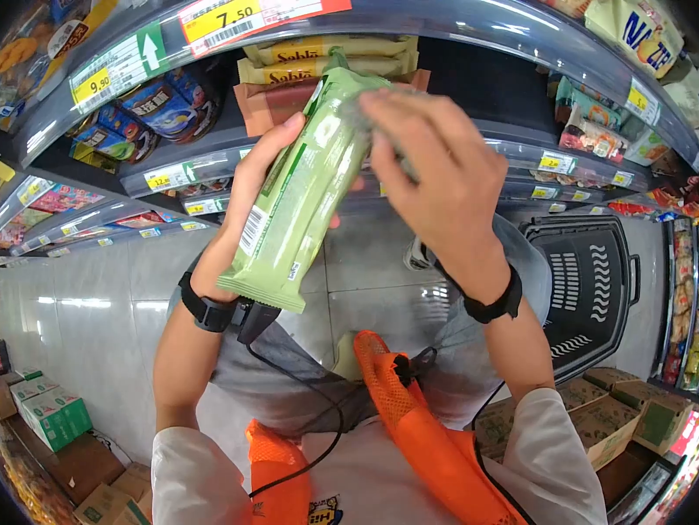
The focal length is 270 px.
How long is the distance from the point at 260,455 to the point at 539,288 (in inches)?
17.26

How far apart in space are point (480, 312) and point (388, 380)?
221 mm

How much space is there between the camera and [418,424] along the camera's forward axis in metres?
0.280

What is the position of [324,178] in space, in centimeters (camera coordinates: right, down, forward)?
(-1.7, -5.8, 17.9)

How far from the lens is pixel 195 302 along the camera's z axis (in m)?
0.222

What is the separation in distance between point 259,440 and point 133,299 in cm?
80.8

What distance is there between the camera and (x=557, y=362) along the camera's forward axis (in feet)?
1.662

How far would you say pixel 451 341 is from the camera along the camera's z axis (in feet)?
1.214

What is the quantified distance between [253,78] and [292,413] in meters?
0.451

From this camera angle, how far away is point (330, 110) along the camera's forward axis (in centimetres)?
16.4

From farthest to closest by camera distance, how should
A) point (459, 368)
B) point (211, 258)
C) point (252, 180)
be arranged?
point (459, 368)
point (211, 258)
point (252, 180)

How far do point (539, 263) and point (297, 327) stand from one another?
2.199 feet

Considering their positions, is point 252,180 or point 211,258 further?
point 211,258

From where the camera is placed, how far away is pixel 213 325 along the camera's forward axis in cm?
23.2

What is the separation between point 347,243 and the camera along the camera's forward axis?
78.1 centimetres

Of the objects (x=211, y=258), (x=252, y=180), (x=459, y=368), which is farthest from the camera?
(x=459, y=368)

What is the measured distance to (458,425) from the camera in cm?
38.0

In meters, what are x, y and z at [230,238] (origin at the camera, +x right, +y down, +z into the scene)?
(-0.094, -0.019, 0.197)

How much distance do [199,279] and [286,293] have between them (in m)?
0.089

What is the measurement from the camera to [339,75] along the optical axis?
0.158 metres

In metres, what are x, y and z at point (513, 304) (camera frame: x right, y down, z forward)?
(0.154, 0.039, 0.216)

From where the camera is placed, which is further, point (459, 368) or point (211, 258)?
point (459, 368)
